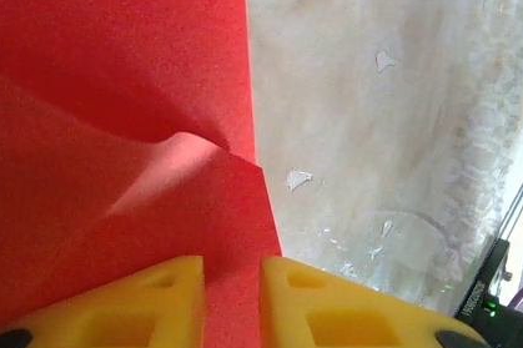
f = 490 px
The red sheet at (44,134) is on the left or the right of the end effector? Left.
If I want the jaws centered on the red sheet at (44,134) vertically in the wrist view, how far up or down do I go? Up 3.9 cm.
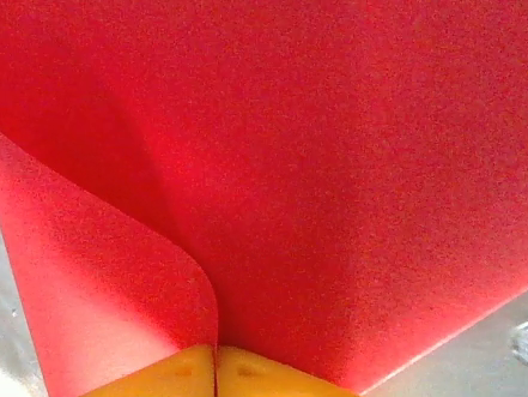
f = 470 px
The red sheet at (310,112) is on the left or the right of the end effector? Right.
If I want the jaws centered on the red sheet at (310,112) vertically in the wrist view, how far up or down do I go? Up 5.4 cm.
